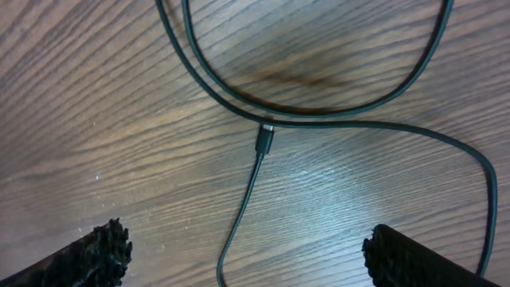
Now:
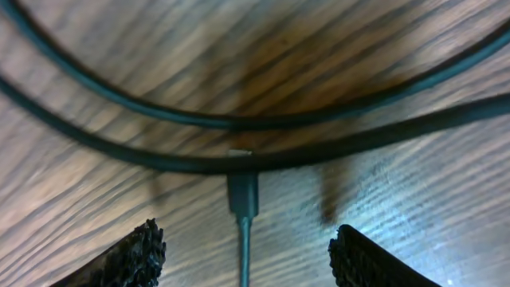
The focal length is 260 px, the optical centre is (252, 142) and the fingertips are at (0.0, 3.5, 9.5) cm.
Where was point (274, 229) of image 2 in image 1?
[272, 165]
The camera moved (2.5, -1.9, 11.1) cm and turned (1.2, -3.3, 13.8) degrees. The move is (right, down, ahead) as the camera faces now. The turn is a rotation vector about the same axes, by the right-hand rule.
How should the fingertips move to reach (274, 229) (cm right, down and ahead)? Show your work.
In image 1: (272, 165)
Lens distortion: small
Corrected for the turn = (272, 165) rotated by (-1.2, 3.3, -13.8) degrees = (293, 163)
Shift in y = 163 - 229 = -66 px
Pixels from centre = 163 - 142 = 21 px
Depth = (focal length · move down - pixels from centre · move ahead) / shift = (260 · (-1.9) - 21 · 11.1) / (-66) = (-494 - 233.1) / (-66) = -727.1 / (-66) = 11.0 cm
Right of the camera = (x - centre x) · depth / focal length = (274 - 252) · 11.0 / 260 = 0.9 cm
Down from the camera = (y - centre y) · depth / focal length = (229 - 142) · 11.0 / 260 = 3.7 cm
From the fingertips = (right, down, depth) - fingertips = (0.9, 3.7, 11.0) - (0.0, 3.5, 9.5) = (0.9, 0.2, 1.5) cm
Between the fingers? maybe
